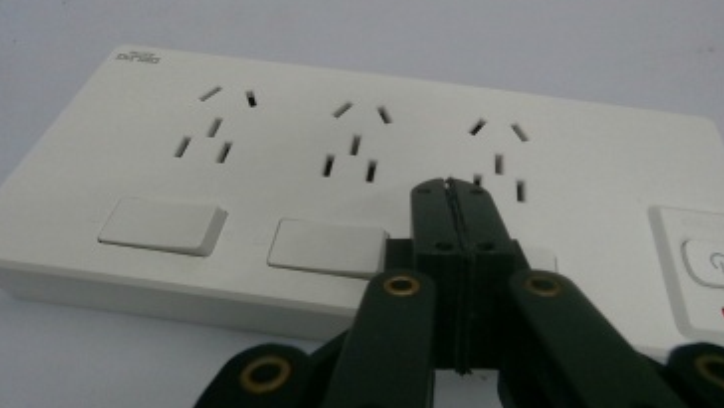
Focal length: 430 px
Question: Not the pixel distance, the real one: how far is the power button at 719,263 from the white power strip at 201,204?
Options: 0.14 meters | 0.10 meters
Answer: 0.14 meters

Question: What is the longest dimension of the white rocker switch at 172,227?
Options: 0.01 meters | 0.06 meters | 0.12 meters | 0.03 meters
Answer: 0.03 meters

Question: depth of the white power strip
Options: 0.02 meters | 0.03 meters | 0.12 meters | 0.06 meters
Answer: 0.12 meters

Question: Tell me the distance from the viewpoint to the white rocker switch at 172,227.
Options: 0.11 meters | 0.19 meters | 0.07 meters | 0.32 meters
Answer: 0.11 meters

